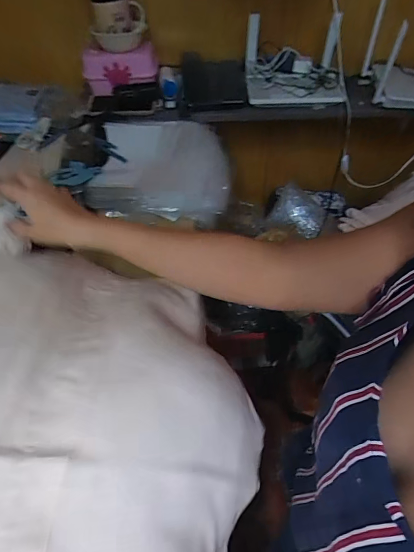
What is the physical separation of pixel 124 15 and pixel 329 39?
482 mm

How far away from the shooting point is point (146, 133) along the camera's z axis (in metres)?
0.784

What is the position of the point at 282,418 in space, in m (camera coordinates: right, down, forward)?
(0.270, 0.509, 1.282)

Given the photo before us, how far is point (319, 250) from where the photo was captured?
1.101 ft

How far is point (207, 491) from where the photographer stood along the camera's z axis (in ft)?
1.203

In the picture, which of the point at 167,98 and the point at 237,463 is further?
the point at 167,98

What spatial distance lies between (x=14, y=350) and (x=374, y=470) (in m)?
0.326

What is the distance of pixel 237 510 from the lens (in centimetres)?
39.5

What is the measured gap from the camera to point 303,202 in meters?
1.100

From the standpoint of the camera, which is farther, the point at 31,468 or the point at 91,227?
the point at 91,227

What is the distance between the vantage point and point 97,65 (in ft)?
2.772

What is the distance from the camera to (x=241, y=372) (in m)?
1.286

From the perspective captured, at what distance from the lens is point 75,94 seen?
879 millimetres

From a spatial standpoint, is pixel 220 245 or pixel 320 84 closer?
pixel 220 245

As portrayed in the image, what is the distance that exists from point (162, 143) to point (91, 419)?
618 mm

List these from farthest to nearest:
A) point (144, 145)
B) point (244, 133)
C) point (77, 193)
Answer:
point (244, 133) > point (144, 145) > point (77, 193)

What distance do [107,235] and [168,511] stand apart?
0.279 metres

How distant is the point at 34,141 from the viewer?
76.1cm

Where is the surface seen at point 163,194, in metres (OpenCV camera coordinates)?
(-0.082, -0.153, 0.674)

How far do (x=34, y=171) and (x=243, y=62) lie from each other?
1.872 feet

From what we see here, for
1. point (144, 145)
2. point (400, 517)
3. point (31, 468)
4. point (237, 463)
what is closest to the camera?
point (400, 517)

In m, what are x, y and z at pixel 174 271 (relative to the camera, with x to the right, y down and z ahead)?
(-0.036, -0.005, 0.397)

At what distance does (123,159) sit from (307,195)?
0.629 metres
